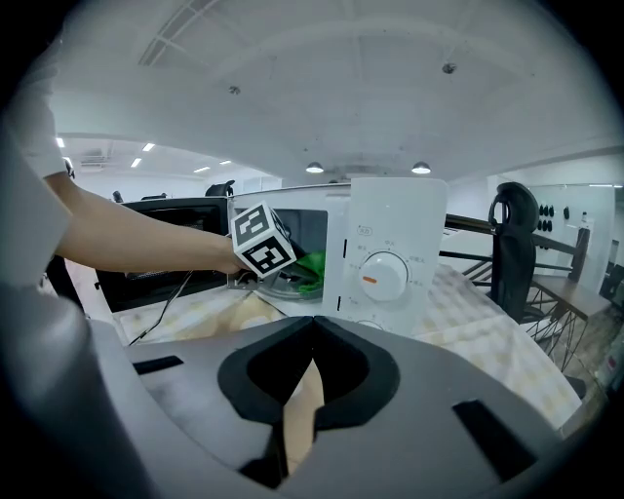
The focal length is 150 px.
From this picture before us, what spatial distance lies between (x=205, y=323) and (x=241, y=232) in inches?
8.96

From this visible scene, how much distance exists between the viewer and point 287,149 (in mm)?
4469

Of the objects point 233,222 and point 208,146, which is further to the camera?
point 208,146

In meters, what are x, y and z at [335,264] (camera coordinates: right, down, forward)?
(0.030, 0.027, 0.195)

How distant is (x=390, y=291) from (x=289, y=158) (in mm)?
5761

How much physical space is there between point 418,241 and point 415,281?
0.04 m

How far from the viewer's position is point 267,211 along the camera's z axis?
203 millimetres

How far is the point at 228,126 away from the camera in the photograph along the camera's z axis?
2508 mm

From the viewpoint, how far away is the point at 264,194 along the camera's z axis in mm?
260

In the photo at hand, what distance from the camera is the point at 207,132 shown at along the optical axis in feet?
7.27

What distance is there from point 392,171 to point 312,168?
12.053 ft

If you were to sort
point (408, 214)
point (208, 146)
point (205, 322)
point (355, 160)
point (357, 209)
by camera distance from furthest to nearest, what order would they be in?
point (355, 160), point (208, 146), point (205, 322), point (357, 209), point (408, 214)

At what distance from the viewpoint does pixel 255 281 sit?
0.25 metres

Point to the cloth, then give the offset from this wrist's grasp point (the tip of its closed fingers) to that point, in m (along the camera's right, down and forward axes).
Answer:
[311,267], offset (0.002, -0.003, 0.211)

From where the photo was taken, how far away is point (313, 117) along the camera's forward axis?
3088mm

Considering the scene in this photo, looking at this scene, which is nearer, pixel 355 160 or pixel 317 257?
pixel 317 257

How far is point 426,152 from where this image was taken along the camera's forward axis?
11.407 feet

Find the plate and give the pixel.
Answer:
(277, 286)

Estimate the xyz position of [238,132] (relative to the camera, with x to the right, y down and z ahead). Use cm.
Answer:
(-180.7, -270.5, 279.3)
